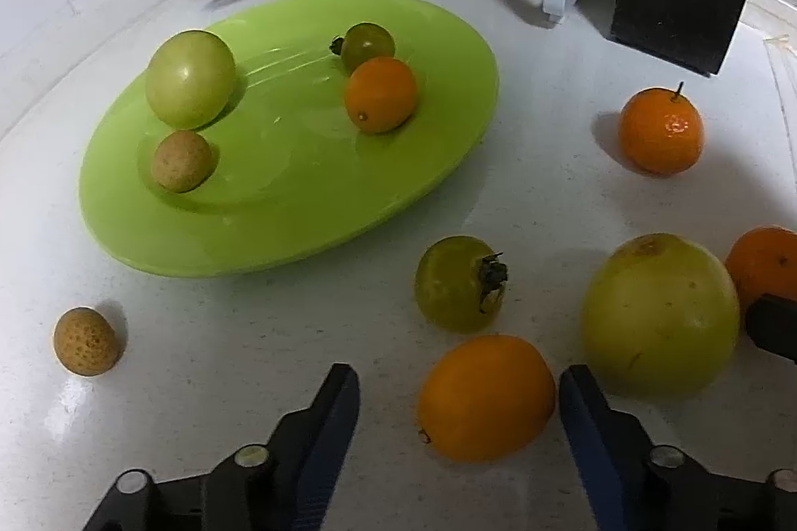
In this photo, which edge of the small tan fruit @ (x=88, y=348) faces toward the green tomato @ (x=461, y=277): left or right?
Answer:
right
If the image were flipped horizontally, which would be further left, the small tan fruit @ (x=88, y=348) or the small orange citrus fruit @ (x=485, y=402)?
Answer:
the small orange citrus fruit
